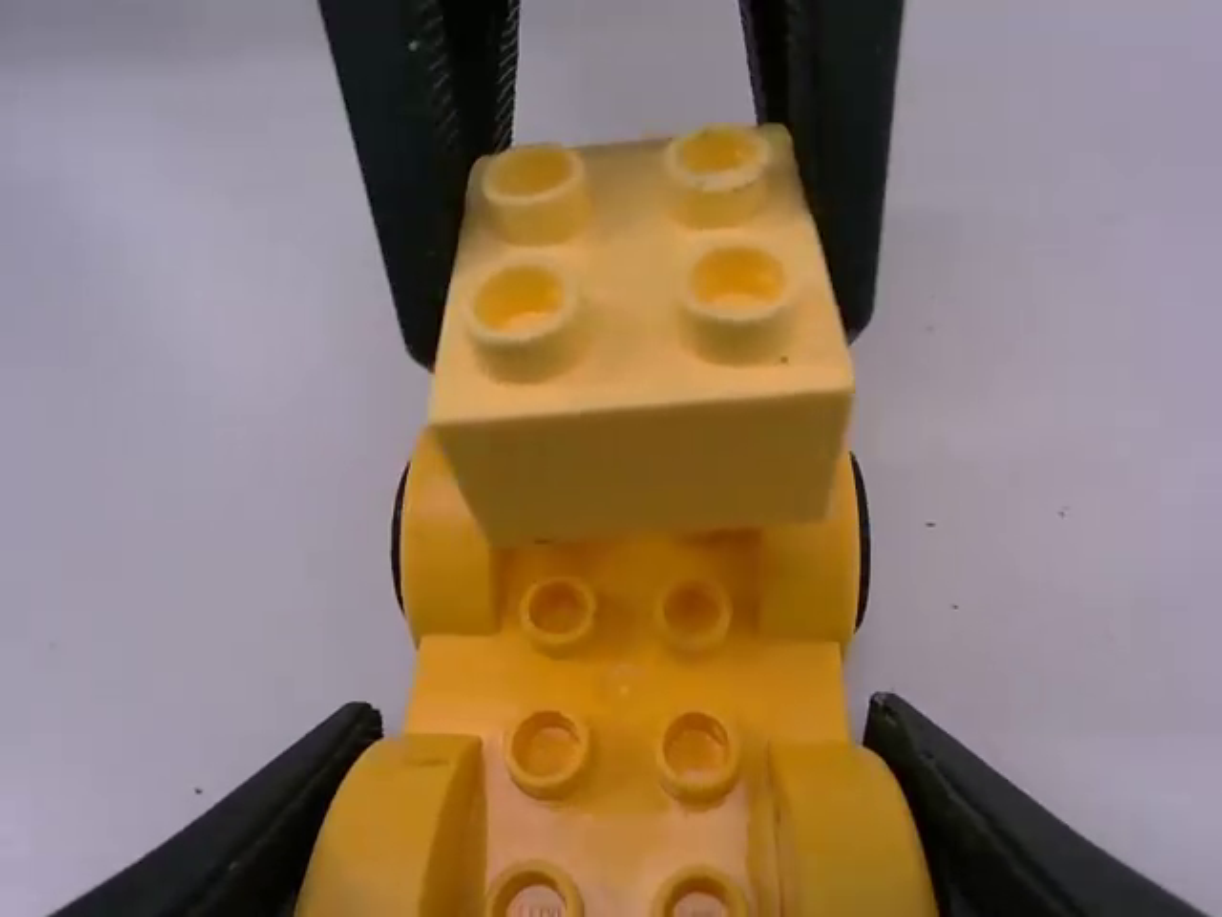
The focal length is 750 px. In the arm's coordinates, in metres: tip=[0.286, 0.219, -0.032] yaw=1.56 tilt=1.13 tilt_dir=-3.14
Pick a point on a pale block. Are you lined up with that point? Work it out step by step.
Pale block: at (640, 449)
Where the gripper would land if lowered straight down: (618, 742)
Gap right in the image ≈ 0.005 m
Gap up in the image ≈ 0.006 m
Image right, in the arm's axes = (cos(yaw), sin(yaw)) = (cos(1.56), sin(1.56)) = (0.011, 1.000)
Image up, in the arm's axes = (-sin(yaw), cos(yaw)) = (-1.000, 0.011)
Move = gap right × image right + gap up × image up = 0.005 × (0.011, 1.000) + 0.006 × (-1.000, 0.011) = (-0.006, 0.005) m
Goal = tip + move = (0.286, 0.219) + (-0.006, 0.005) = (0.280, 0.224) m
Distance to move = √((-0.006)² + 0.005²) = 0.008 m
Lined up (within 0.02 m)? 0.008 < 0.02, so yes
